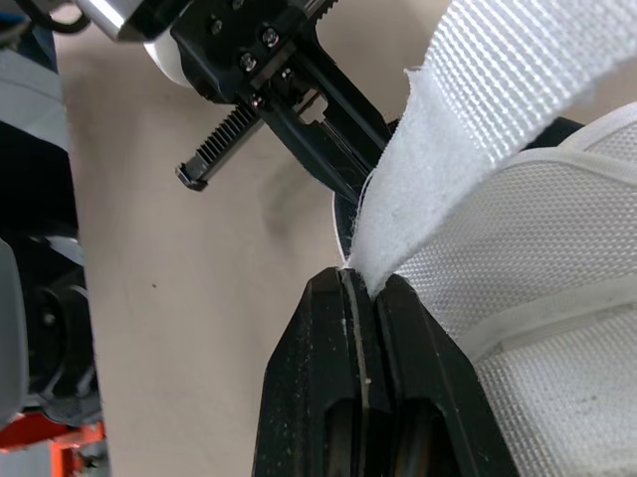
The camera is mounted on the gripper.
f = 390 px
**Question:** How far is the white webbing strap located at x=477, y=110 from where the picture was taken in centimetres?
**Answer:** 5.9 cm

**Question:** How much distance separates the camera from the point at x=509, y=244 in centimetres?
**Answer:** 10.3 cm

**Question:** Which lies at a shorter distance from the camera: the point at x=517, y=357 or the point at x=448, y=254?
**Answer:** the point at x=517, y=357

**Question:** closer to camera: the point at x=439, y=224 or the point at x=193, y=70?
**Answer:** the point at x=439, y=224

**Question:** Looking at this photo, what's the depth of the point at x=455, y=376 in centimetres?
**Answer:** 6.2 cm

